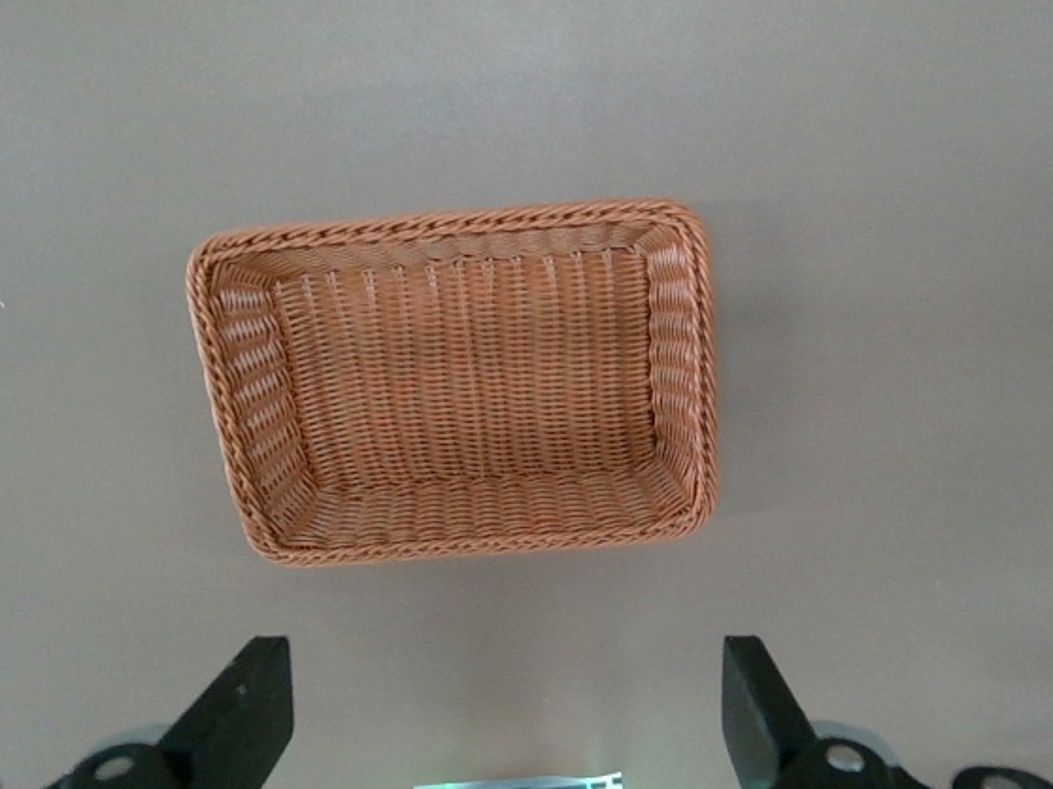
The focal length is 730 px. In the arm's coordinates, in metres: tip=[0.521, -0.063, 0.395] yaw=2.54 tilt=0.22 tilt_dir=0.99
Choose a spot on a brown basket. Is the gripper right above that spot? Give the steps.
Brown basket: pixel (480, 382)
Going straight down, the gripper lands at: (536, 297)
Error right in the image ≈ -0.045 m
Error up in the image ≈ -0.064 m
Image right, in the arm's axes = (cos(yaw), sin(yaw)) = (cos(2.54), sin(2.54)) = (-0.824, 0.566)
Image up, in the arm's axes = (-sin(yaw), cos(yaw)) = (-0.566, -0.824)
Move = error right * image right + error up * image up = -0.045 * (-0.824, 0.566) + (-0.064) * (-0.566, -0.824) = (0.073, 0.027) m
New position = tip + move = (0.521, -0.063) + (0.073, 0.027) = (0.594, -0.036) m
Length of the move = sqrt(0.073^2 + 0.027^2) = 0.078 m
Lined up (within 0.02 m)? 0.078 >= 0.02, so no
